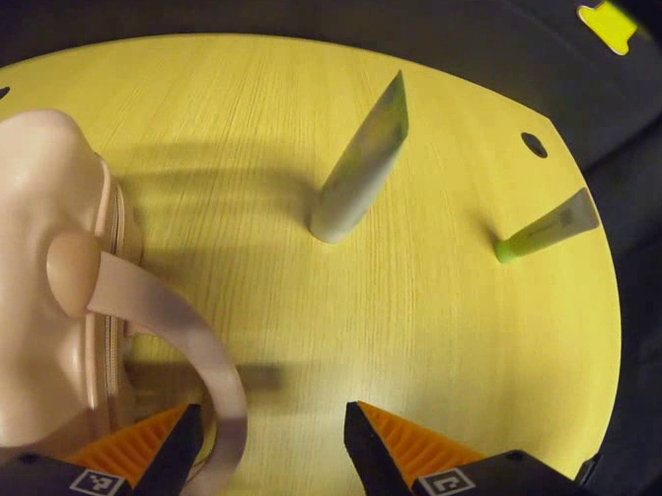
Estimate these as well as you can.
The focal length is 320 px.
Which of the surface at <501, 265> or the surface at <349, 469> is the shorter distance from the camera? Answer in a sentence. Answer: The surface at <349, 469> is closest.
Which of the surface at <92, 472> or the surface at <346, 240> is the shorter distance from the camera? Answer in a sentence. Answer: The surface at <92, 472> is closest.
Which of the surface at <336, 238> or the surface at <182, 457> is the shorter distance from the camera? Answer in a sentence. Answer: The surface at <182, 457> is closest.
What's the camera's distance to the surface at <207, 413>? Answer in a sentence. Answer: It's 16.7 centimetres away.
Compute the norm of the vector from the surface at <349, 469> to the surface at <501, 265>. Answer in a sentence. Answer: The distance is about 24.7 centimetres.
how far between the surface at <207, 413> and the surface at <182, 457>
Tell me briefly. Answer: Around 9.4 centimetres, point to point.
